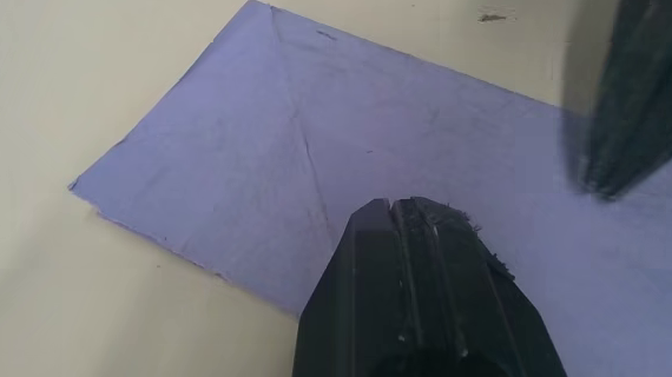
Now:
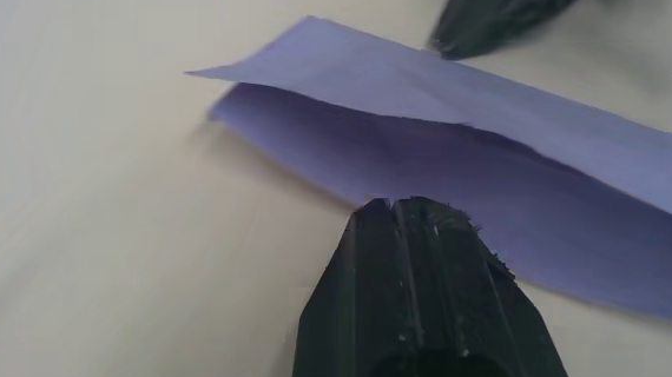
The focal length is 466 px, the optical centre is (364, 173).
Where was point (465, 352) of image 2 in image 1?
on the gripper
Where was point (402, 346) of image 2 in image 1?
on the gripper
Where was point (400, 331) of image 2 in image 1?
on the gripper
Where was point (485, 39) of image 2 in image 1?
moved
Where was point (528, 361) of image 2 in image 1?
on the gripper
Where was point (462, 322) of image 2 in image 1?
on the gripper
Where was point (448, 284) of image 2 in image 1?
on the gripper
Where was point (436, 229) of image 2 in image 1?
on the gripper
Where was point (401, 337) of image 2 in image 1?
on the gripper
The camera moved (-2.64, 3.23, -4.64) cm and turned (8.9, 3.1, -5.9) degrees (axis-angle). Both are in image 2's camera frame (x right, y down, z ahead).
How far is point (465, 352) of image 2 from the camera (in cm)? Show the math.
Match in image 1: it moves with the camera, so can't triangulate
Depth ≈ 5.5 cm
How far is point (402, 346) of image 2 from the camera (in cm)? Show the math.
Match in image 1: it moves with the camera, so can't triangulate
Depth ≈ 5.5 cm
